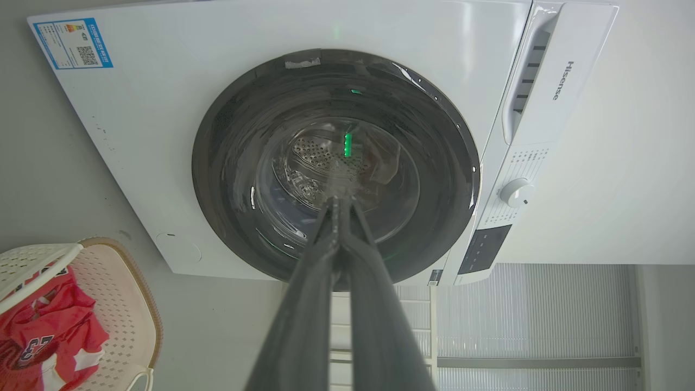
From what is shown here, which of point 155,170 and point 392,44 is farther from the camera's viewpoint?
point 155,170

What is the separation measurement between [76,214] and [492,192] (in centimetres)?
81.0

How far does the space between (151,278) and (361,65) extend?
0.740 metres

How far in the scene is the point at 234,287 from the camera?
3.630 feet

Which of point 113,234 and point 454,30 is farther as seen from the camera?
point 113,234

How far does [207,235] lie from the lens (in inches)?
25.12

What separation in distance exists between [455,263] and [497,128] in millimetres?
355

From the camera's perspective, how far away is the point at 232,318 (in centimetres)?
109.1

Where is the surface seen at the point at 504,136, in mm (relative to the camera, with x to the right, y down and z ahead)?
(269, -85, 454)

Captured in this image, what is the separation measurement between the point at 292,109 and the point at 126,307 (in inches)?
18.51

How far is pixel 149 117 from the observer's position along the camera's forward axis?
1.537 ft

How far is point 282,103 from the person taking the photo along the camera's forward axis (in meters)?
0.403

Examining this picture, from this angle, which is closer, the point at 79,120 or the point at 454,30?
the point at 454,30

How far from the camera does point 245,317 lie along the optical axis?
46.98 inches

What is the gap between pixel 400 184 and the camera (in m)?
0.518

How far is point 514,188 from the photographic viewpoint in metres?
0.517

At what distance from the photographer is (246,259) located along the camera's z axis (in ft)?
1.923

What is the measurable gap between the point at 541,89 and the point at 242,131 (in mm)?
472

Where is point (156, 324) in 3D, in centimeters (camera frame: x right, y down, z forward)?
(-35.9, 26.3, 49.3)

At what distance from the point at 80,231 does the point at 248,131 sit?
1.323 feet

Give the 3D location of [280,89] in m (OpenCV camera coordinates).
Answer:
(-0.094, -0.140, 0.387)
